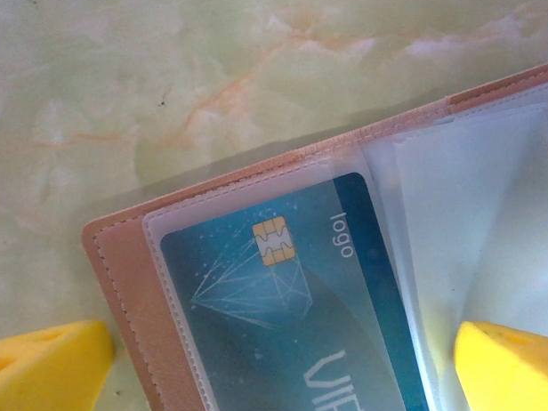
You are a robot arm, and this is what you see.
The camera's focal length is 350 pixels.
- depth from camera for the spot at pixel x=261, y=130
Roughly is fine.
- Approximately 96 millimeters
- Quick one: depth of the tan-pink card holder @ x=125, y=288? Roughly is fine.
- Approximately 92 millimeters
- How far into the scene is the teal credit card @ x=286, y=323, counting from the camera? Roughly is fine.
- Approximately 89 millimeters
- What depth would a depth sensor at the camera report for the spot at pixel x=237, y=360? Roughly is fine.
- Approximately 90 millimeters
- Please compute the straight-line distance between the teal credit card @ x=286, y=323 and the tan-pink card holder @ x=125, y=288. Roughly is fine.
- Approximately 43 millimeters
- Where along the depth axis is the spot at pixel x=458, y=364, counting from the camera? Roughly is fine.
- Approximately 92 millimeters
